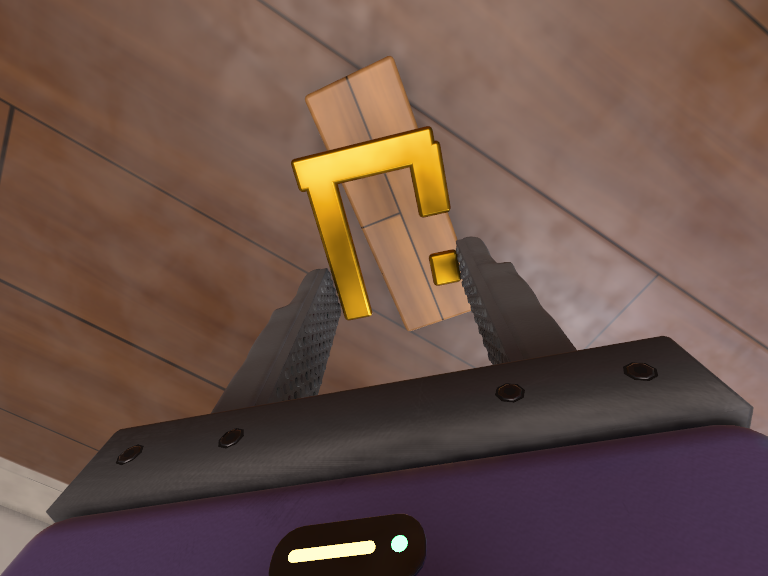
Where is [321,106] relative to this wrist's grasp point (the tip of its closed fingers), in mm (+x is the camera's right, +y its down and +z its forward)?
(-44, -108, 60)

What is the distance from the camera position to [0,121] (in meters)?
0.269

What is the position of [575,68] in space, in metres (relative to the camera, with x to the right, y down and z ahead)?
(0.117, -0.134, 0.242)

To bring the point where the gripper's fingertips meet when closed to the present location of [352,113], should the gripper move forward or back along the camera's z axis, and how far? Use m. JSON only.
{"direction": "forward", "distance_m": 0.061}

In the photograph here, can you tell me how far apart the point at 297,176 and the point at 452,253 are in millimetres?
75

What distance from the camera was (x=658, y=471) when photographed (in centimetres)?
4.7

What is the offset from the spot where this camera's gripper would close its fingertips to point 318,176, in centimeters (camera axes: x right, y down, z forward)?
(-3.3, -4.2, -2.0)

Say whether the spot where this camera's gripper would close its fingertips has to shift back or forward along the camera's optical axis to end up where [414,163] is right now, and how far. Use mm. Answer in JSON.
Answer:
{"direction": "back", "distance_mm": 24}

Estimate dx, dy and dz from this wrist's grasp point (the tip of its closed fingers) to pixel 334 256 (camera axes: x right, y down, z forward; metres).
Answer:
(-0.028, -0.009, -0.006)

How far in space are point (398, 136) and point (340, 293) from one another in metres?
0.074

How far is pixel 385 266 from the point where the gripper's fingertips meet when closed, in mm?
102

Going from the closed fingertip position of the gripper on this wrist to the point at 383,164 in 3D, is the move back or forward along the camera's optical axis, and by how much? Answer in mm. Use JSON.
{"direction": "back", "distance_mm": 23}

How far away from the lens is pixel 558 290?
0.988 ft

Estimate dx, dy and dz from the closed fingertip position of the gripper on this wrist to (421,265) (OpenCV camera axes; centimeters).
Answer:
(2.1, -1.1, 9.9)

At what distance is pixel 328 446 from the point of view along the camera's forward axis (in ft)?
0.213

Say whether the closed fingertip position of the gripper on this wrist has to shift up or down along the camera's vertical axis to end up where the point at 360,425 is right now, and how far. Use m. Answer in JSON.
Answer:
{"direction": "down", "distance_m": 0.029}

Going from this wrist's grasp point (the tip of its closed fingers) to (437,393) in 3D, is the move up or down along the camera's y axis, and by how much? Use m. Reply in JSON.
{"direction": "down", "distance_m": 0.024}

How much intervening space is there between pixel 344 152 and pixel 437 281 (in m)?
0.069

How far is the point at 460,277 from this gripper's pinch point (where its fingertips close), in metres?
0.030

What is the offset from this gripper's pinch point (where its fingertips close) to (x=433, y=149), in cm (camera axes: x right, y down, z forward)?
(1.4, -5.1, -2.6)
